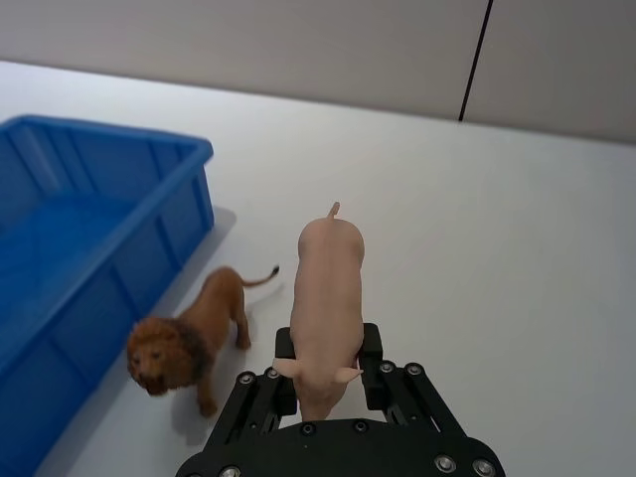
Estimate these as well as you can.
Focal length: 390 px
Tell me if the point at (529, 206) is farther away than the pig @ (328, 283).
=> Yes.
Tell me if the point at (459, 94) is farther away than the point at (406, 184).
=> Yes.
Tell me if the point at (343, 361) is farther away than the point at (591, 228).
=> No.
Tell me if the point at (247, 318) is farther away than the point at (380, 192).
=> No.
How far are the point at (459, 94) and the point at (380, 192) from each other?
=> About 7.1 inches.
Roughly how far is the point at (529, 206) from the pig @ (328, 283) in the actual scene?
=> About 9.9 inches.
